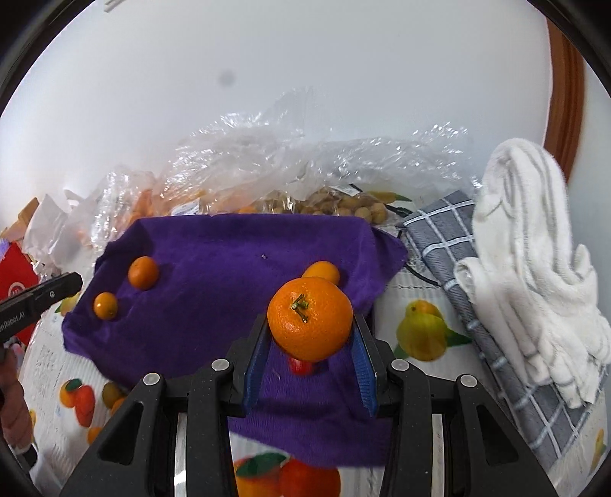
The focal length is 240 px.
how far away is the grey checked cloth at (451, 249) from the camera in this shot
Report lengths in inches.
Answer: Around 8.2 in
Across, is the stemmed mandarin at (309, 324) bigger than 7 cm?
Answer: No
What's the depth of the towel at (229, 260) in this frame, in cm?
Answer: Around 26.0 cm
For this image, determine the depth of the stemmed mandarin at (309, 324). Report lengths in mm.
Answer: Around 96 mm
